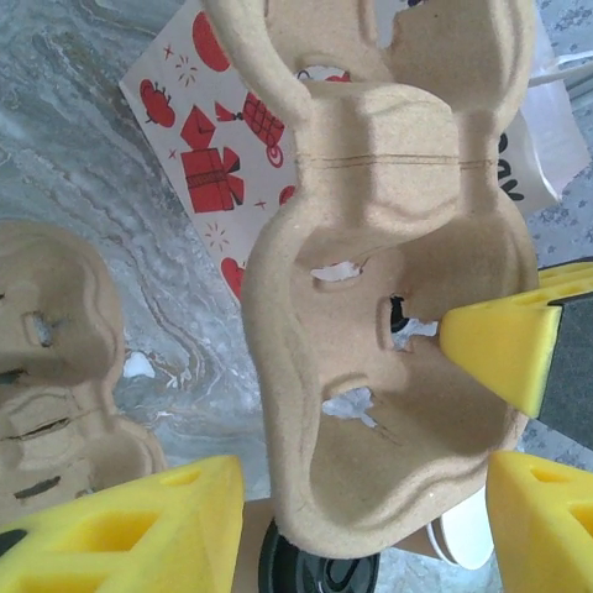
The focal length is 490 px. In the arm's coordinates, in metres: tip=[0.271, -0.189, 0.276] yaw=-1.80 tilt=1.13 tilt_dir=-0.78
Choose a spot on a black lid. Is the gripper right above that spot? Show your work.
Black lid: at (290, 568)
Going straight down, the gripper lands at: (280, 484)
Error right in the picture ≈ 0.123 m
Error up in the picture ≈ -0.031 m
Picture right, in the arm's axes = (cos(yaw), sin(yaw)) = (cos(-1.80), sin(-1.80)) = (-0.227, -0.974)
Picture up, in the arm's axes = (-sin(yaw), cos(yaw)) = (0.974, -0.227)
Move = error right · picture right + error up · picture up = 0.123 · (-0.227, -0.974) + (-0.031) · (0.974, -0.227) = (-0.058, -0.113) m
Goal = tip + move = (0.271, -0.189) + (-0.058, -0.113) = (0.213, -0.302) m
Distance to move = √((-0.058)² + (-0.113)²) = 0.127 m
Lined up (within 0.02 m)? 0.127 ≥ 0.02, so no
